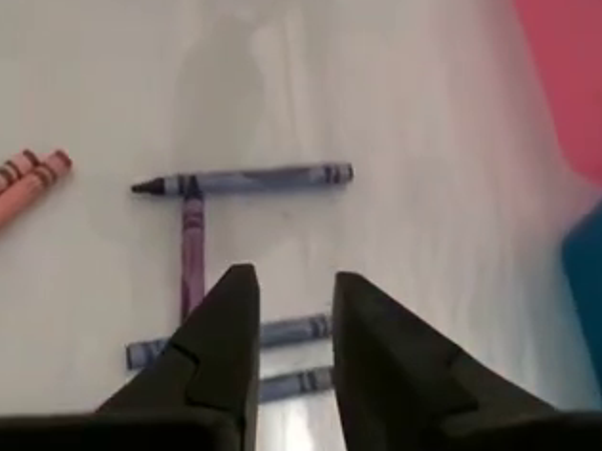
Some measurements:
Estimate depth: the small dark blue crayons at (x=239, y=180). Don't use digits.
twenty-five centimetres
Estimate depth: pixel (x=438, y=339). Don't use digits.
eight centimetres
Estimate depth: pixel (x=184, y=132). Don't use digits.
twenty-five centimetres
Estimate depth: pixel (x=46, y=186). Don't use digits.
twenty-two centimetres
Estimate depth: pixel (x=257, y=21). Don't use digits.
twenty-nine centimetres
